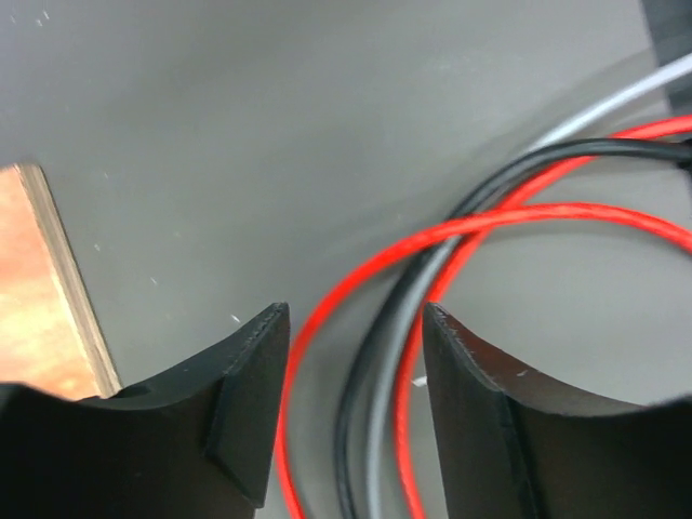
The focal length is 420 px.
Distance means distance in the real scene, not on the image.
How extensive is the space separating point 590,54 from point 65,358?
0.883 feet

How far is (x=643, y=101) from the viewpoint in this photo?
0.155 meters

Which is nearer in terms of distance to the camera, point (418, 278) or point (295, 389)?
point (418, 278)

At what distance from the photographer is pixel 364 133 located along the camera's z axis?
0.578 ft

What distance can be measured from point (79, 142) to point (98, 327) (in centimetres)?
9.1

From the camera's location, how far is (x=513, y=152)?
0.166 m

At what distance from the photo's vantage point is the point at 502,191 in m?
0.164

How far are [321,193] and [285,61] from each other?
0.190 feet

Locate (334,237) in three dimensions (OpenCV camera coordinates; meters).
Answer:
(-0.007, -0.010, 0.183)

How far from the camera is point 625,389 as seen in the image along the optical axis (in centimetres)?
16.8

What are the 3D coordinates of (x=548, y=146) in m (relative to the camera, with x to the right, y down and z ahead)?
(0.074, -0.042, 0.157)

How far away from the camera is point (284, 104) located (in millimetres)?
181

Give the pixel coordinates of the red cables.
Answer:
(487, 222)

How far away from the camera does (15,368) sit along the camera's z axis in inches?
8.39

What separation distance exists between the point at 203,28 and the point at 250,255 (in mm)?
102

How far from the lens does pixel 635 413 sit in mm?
39

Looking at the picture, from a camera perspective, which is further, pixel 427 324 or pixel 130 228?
pixel 130 228

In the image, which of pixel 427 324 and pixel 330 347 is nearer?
pixel 427 324
